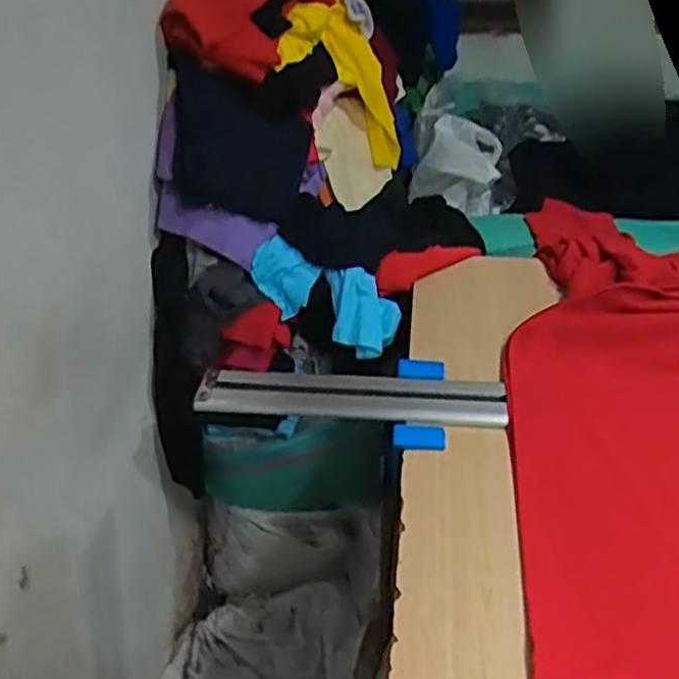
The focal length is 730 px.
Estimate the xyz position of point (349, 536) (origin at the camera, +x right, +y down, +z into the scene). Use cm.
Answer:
(2.0, 39.7, 147.6)

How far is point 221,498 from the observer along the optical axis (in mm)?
1517

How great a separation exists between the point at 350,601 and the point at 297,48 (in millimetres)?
1052

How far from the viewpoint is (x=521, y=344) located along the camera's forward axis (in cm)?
107.0

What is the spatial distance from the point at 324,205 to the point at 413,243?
22.4 cm

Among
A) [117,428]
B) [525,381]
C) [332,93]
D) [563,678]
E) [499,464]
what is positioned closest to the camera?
[563,678]

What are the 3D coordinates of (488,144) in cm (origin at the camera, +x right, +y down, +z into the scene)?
(37.1, -48.5, 182.8)

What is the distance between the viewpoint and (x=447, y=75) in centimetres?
229.8

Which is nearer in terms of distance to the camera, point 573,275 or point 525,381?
point 525,381

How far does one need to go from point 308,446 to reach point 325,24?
801mm

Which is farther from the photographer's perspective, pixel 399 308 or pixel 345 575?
pixel 345 575

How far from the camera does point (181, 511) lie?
1.533m

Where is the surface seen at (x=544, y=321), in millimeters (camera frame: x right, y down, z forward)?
(306, -27, 1095)

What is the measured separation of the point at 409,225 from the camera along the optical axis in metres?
1.516

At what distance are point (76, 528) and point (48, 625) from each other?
0.548 feet

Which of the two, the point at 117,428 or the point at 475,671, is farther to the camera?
the point at 117,428

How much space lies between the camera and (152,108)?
3.785 ft

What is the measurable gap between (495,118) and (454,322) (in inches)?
42.17

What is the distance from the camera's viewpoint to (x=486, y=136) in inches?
71.96

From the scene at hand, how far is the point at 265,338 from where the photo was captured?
4.250 ft

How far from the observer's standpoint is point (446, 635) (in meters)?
0.722

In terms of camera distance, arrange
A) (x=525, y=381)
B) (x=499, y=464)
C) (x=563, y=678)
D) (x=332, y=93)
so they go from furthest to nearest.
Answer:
(x=332, y=93) > (x=525, y=381) > (x=499, y=464) > (x=563, y=678)

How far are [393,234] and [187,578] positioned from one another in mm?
845
